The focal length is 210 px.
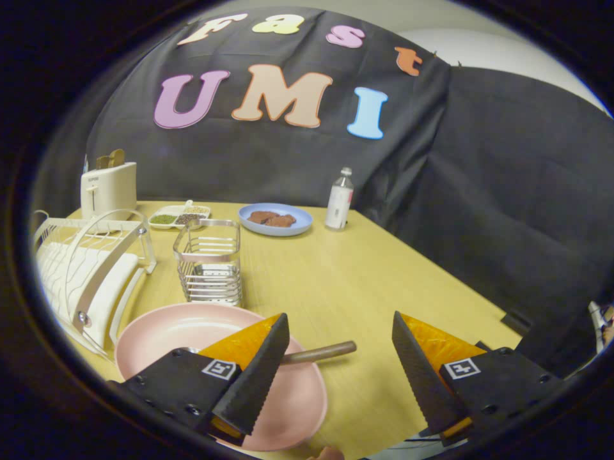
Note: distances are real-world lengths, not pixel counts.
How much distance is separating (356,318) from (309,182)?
737mm

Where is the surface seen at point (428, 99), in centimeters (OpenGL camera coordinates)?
(59.6, 83.7, -77.3)

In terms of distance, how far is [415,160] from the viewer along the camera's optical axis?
0.958 m

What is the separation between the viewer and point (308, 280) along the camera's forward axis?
34.7 centimetres

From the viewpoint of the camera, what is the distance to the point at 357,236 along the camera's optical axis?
61.2 cm

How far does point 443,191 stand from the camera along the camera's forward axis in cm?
85.7

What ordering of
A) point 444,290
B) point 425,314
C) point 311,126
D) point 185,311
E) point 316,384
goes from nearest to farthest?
1. point 316,384
2. point 185,311
3. point 425,314
4. point 444,290
5. point 311,126

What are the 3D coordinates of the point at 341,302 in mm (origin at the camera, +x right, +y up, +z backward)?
(48, -123, -290)

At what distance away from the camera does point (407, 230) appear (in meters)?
1.076

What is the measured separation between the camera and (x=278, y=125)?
0.750 meters

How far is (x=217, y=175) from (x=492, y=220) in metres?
1.125

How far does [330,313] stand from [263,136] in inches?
30.53

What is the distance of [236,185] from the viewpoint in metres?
0.815

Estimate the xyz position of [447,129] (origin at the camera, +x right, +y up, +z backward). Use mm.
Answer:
(714, 648, -815)

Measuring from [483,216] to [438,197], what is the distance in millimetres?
294

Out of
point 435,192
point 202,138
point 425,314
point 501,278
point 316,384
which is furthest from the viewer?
point 435,192

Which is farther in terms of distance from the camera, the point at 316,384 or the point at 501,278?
the point at 501,278

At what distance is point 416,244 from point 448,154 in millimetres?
592

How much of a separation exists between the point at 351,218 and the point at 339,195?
25.4cm

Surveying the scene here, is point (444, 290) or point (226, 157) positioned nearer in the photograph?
point (444, 290)

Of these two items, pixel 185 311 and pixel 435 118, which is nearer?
pixel 185 311

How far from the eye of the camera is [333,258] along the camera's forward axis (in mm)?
446

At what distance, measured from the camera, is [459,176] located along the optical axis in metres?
0.763
